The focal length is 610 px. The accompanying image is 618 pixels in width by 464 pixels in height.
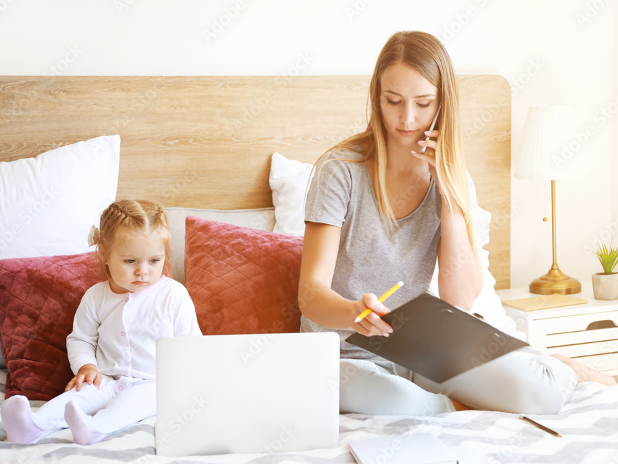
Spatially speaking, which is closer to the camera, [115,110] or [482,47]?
[115,110]

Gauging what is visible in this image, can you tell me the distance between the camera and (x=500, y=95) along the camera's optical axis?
234 cm

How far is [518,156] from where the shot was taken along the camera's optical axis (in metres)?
2.31

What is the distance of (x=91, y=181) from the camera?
71.4 inches

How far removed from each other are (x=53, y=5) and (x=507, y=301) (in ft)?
6.07

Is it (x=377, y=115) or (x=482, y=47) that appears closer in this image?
(x=377, y=115)

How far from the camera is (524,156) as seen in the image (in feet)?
7.48

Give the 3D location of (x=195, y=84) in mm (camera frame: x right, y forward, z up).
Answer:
(-381, 2038, 495)

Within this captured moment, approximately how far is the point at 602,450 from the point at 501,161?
1523 millimetres

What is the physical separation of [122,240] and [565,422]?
39.4 inches

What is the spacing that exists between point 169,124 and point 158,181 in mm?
192

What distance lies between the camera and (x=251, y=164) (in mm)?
2117

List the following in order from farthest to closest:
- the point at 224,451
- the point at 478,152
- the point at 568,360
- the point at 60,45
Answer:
the point at 478,152, the point at 60,45, the point at 568,360, the point at 224,451

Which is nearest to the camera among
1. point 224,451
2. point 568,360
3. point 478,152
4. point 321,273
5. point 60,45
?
point 224,451

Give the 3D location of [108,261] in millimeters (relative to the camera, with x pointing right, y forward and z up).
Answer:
(-470, 1421, -68)

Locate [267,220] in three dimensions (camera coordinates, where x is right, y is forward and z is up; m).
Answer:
(-0.14, 2.05, 0.04)

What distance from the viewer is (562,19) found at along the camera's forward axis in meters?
2.48

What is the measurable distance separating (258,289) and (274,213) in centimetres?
51

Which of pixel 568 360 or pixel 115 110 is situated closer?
pixel 568 360

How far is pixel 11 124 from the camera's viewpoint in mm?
1902

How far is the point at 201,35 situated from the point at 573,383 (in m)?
1.58

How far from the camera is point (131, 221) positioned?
1388 mm

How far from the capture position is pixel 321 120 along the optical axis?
2172 mm
